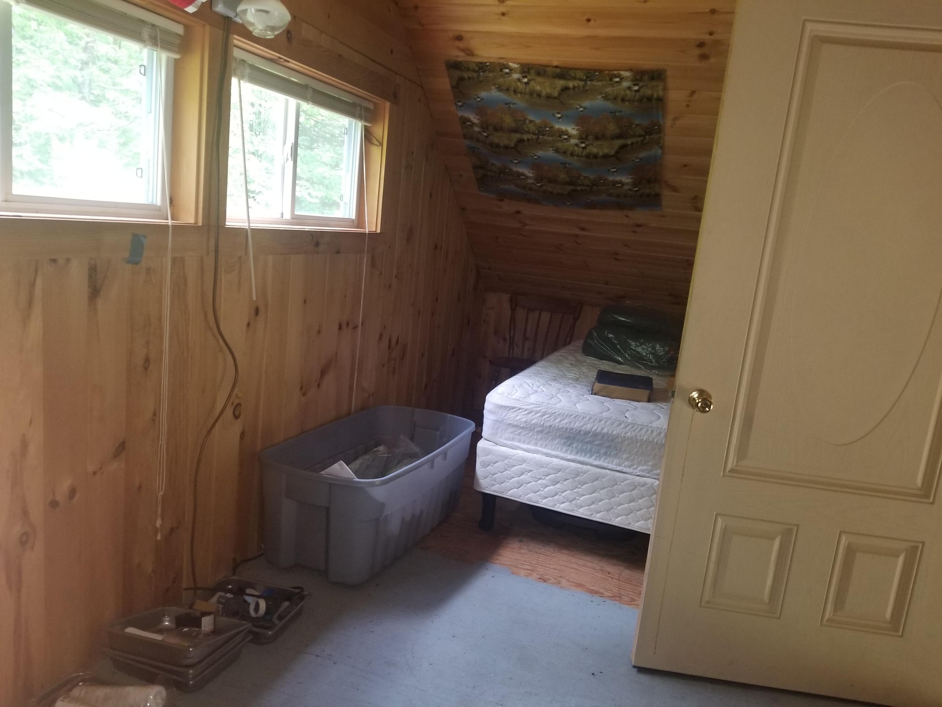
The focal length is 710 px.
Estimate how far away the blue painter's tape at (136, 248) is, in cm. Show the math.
Edges: (139, 233), (133, 264)
Real span ~ 8.5 cm
Span in the image = sqrt((139 - 133)**2 + (264 - 233)**2) = 32 px
Distance = focal length * real span / span in the image = 710 * 8.5 / 32 = 188.6 cm
